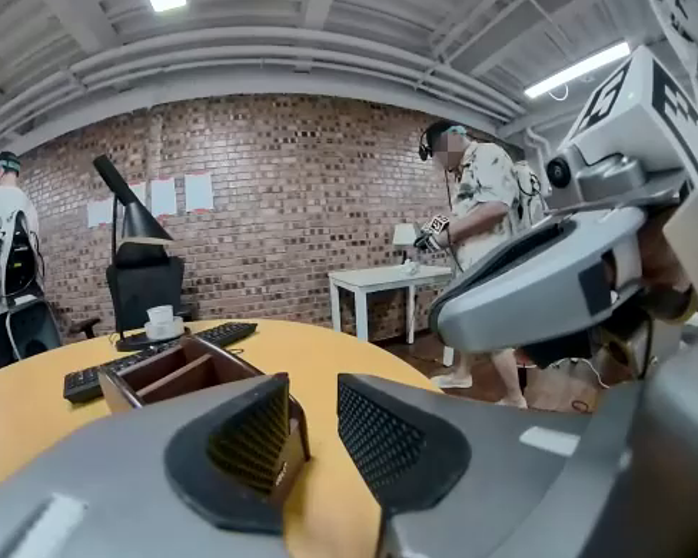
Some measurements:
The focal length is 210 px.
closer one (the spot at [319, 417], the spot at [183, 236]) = spot at [319, 417]
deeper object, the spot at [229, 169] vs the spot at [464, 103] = spot at [464, 103]
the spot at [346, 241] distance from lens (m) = 1.88
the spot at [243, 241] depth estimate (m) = 1.55
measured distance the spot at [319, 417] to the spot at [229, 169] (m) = 1.83
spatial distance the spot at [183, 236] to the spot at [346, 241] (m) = 1.36
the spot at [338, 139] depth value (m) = 1.75
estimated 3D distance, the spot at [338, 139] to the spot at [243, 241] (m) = 1.25
